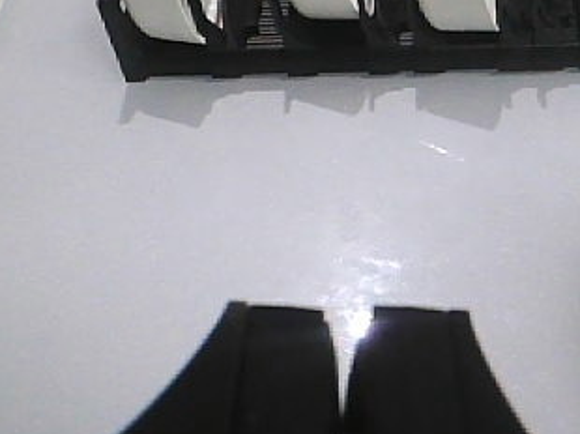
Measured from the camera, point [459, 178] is 24in away.
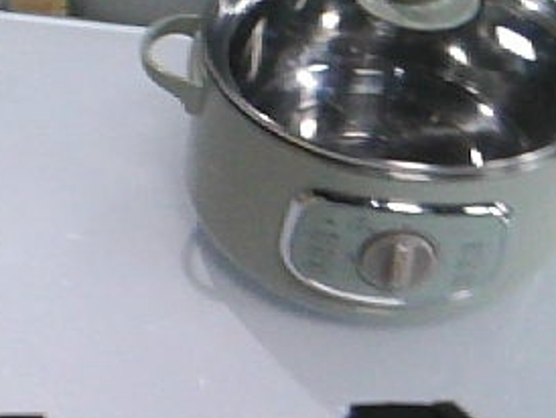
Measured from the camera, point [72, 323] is 24in away.
